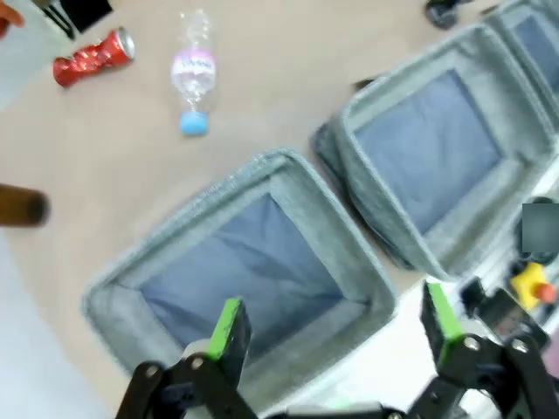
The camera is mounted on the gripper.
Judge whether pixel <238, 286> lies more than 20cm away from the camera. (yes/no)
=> yes
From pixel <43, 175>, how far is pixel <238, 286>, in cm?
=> ~32.5cm
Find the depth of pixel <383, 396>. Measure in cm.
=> Looks like 49.8cm.
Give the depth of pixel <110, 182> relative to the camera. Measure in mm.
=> The camera is 371mm from pixel <110, 182>.
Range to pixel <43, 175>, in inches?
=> Maybe 14.4in.
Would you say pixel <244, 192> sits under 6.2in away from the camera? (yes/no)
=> no
